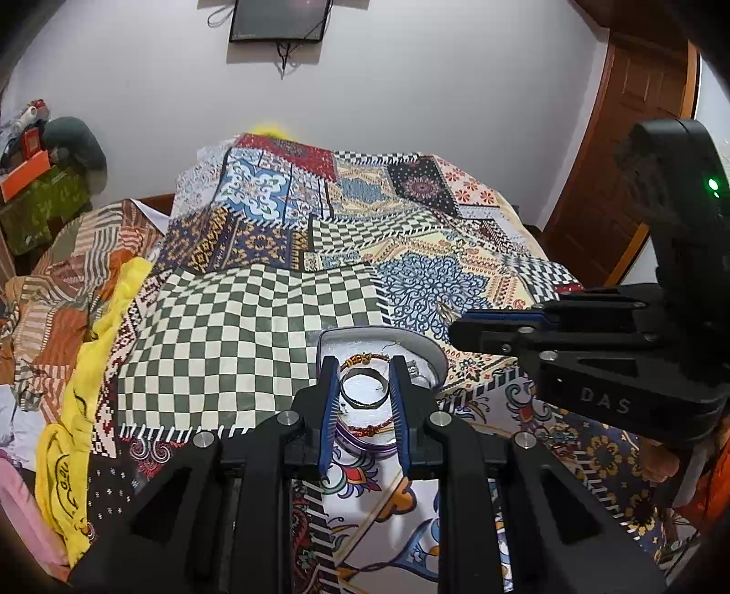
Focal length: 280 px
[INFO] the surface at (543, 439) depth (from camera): 6.2 inches
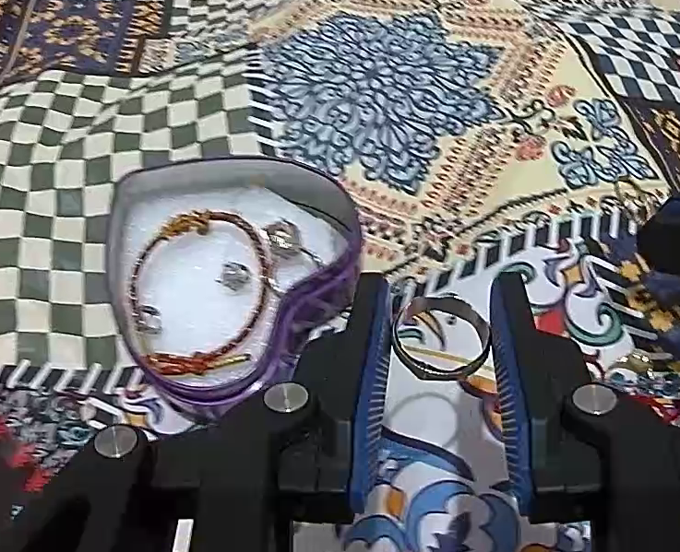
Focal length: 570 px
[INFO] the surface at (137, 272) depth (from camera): 8.1 inches
